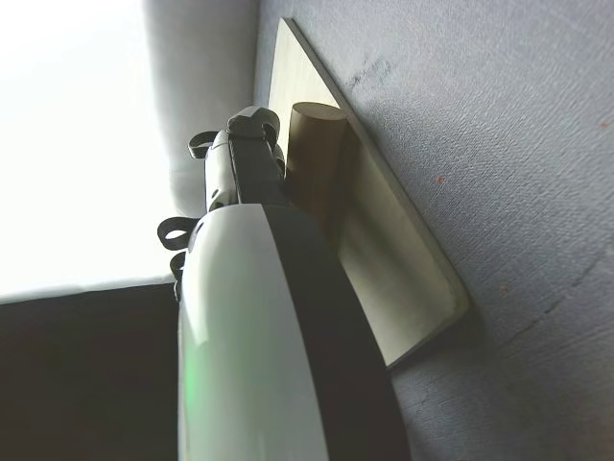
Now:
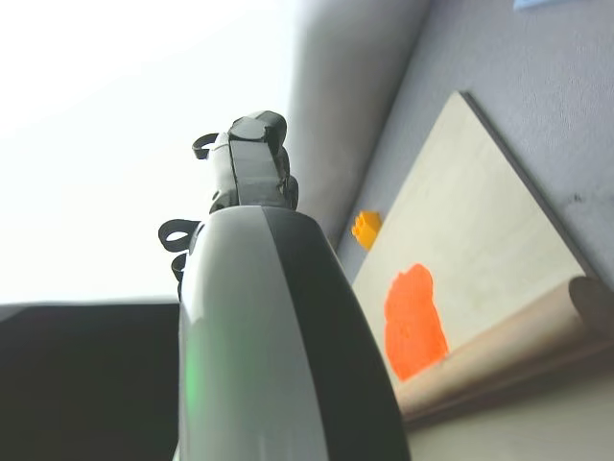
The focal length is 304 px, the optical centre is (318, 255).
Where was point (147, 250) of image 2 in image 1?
[37, 239]
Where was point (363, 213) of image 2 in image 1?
hidden
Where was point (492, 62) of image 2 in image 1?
out of view
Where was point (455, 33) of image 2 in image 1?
out of view
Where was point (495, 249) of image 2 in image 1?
hidden
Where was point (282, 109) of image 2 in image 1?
[144, 66]
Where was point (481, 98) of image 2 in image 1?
[298, 18]
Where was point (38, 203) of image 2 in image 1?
out of view
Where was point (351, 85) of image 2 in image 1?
[209, 36]
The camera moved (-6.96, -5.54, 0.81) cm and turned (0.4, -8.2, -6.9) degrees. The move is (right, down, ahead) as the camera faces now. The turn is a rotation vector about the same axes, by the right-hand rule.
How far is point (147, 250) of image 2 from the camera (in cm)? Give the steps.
Match in image 1: (37, 239)
Lens distortion: too large to triangulate
Estimated depth ≈ 46.1 cm
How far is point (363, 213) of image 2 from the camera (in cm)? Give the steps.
Match in image 1: hidden, so can't triangulate
Estimated depth ≈ 33.5 cm
